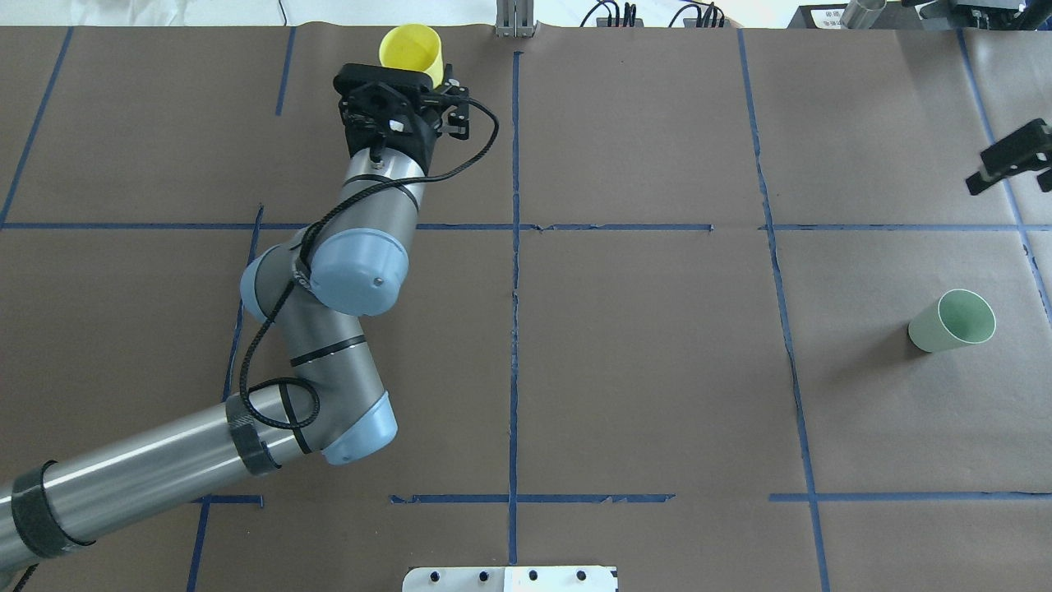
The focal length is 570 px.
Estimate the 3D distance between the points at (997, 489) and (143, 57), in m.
1.493
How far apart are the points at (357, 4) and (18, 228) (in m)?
0.735
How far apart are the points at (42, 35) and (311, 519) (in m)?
0.996
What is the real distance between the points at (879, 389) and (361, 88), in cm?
78.0
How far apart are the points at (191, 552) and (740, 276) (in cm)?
84.1
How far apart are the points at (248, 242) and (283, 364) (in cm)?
21.0
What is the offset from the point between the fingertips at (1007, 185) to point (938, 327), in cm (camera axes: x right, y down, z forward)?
2.6, 16.4, 14.3
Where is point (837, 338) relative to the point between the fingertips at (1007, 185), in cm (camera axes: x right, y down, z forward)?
-7.6, 18.3, 20.5
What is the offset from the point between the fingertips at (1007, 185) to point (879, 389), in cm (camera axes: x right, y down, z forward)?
-2.8, 25.3, 18.3
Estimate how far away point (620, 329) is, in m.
0.841
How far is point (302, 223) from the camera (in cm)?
89.5
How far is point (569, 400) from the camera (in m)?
0.801
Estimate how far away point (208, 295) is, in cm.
85.4
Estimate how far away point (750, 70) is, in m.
1.014
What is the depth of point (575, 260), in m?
0.881
